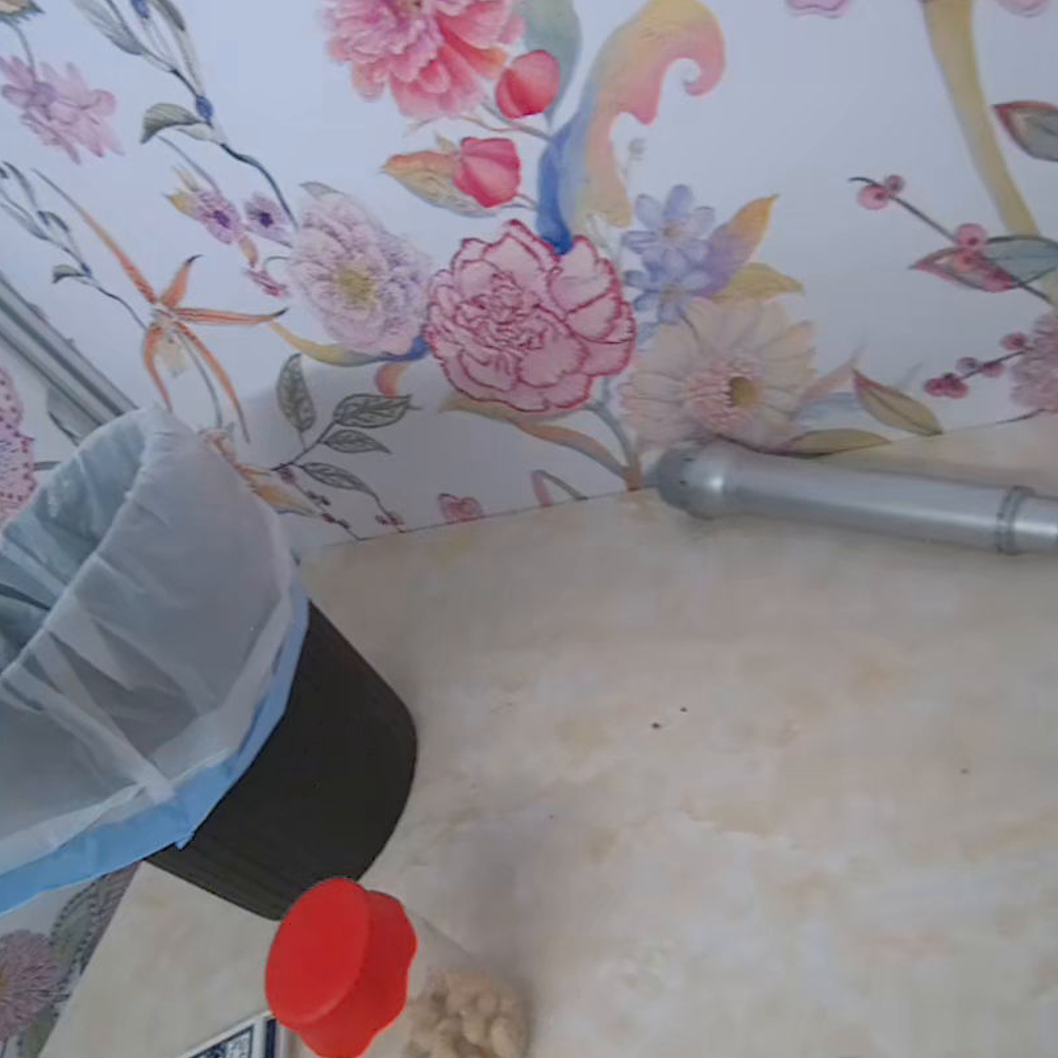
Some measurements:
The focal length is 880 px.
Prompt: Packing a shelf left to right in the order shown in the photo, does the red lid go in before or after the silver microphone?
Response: before

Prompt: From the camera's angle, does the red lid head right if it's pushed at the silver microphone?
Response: yes

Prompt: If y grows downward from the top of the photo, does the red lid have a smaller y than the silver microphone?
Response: no

